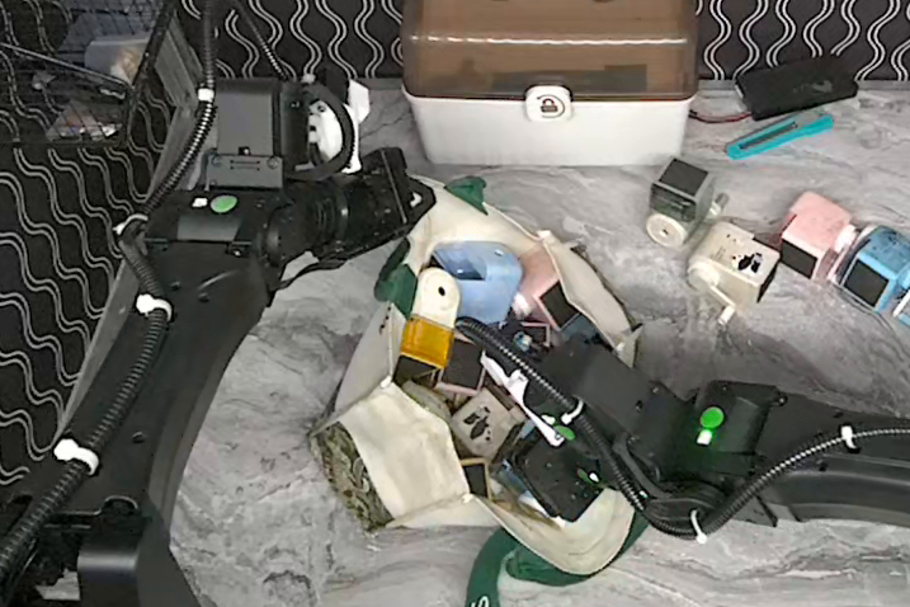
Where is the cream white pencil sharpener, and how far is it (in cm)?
(729, 264), 100.3 cm
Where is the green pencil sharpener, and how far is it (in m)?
(680, 194), 1.015 m
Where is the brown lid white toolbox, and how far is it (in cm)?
(543, 53), 108.6 cm
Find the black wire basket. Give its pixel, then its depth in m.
(43, 18), 0.953 m
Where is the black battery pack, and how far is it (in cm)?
(783, 89), 120.1 cm
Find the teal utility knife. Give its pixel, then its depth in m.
(768, 136), 1.170 m
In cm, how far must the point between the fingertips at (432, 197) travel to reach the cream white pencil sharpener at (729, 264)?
34.0
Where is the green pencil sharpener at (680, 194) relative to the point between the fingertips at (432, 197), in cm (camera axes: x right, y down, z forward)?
23.6, -0.1, 18.1
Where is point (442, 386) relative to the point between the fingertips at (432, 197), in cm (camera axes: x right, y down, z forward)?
0.6, 17.0, 1.9
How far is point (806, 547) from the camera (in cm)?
86.4
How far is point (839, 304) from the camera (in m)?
1.027
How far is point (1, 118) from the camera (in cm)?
88.6
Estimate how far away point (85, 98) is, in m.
0.809
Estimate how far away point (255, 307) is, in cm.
57.2
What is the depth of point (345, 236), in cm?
71.9
